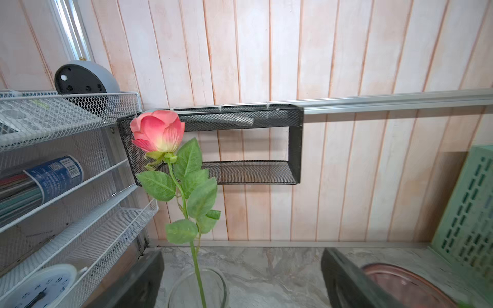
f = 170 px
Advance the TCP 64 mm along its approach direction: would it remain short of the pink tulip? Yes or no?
Yes
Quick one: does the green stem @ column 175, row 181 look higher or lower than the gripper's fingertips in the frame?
Higher
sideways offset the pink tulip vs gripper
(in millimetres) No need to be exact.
110 mm to the left
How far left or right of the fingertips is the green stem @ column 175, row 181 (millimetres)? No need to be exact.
92 mm to the left
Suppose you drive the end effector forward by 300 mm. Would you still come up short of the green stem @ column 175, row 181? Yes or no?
No
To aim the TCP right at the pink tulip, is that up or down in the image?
Up
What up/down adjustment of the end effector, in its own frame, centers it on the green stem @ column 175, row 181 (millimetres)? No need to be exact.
47 mm down
